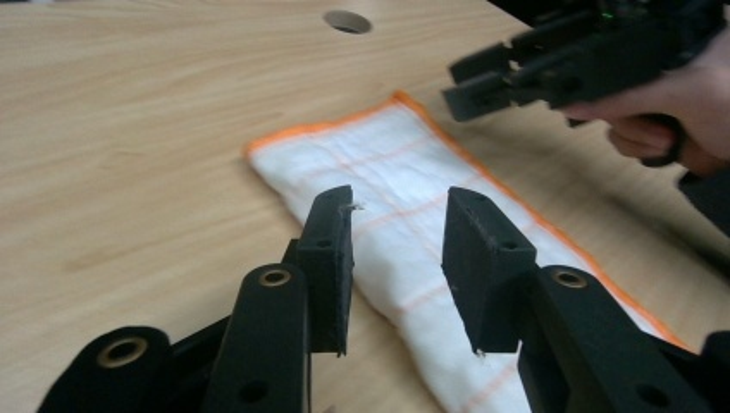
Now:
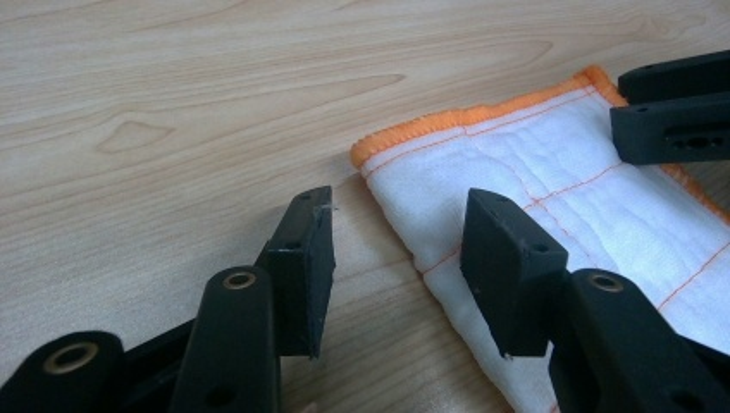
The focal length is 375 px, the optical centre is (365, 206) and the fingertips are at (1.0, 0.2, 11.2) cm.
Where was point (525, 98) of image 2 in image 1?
[355, 114]
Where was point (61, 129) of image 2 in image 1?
[77, 158]
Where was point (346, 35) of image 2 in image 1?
[245, 94]
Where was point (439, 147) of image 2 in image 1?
[294, 146]
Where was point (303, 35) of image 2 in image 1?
[217, 96]
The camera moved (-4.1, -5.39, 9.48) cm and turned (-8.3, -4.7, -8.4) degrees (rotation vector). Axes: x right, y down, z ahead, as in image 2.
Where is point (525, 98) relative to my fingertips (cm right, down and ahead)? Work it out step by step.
In image 1: (355, 114)
Lens distortion: small
With the camera's turn undone = (355, 114) rotated by (8.3, 4.7, 8.4) degrees = (404, 55)
Shift in x = 404 − 525 = -121 px
Pixels from centre = 404 − 365 = 39 px
Depth = (focal length × move right − pixels from centre × move ahead) / shift = (375 × (-4.1) − 39 × 9.48) / (-121) = (-1537.5 − 369.72) / (-121) = -1907.22 / (-121) = 15.8 cm
Right of the camera = (x − centre x) × depth / focal length = (525 − 365) × 15.8 / 375 = 6.7 cm
Down from the camera = (y − centre y) × depth / focal length = (98 − 206) × 15.8 / 375 = -4.6 cm
From the fingertips = (right, down, depth) − fingertips = (6.7, -4.6, 15.8) − (1.0, 0.2, 11.2) = (5.7, -4.8, 4.6) cm
Between the fingers? no
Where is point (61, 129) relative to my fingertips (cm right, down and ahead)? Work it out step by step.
In image 1: (77, 158)
Lens distortion: small
With the camera's turn undone = (77, 158) rotated by (8.3, 4.7, 8.4) degrees = (127, 67)
Shift in x = 127 − 61 = 66 px
Pixels from centre = 127 − 365 = -238 px
Depth = (focal length × move right − pixels from centre × move ahead) / shift = (375 × (-4.1) − (-238) × 9.48) / 66 = (-1537.5 − (-2256.24)) / 66 = 718.74 / 66 = 10.9 cm
Right of the camera = (x − centre x) × depth / focal length = (61 − 365) × 10.9 / 375 = -8.8 cm
Down from the camera = (y − centre y) × depth / focal length = (129 − 206) × 10.9 / 375 = -2.2 cm
From the fingertips = (right, down, depth) − fingertips = (-8.8, -2.2, 10.9) − (1.0, 0.2, 11.2) = (-9.8, -2.4, -0.3) cm
Between the fingers? no
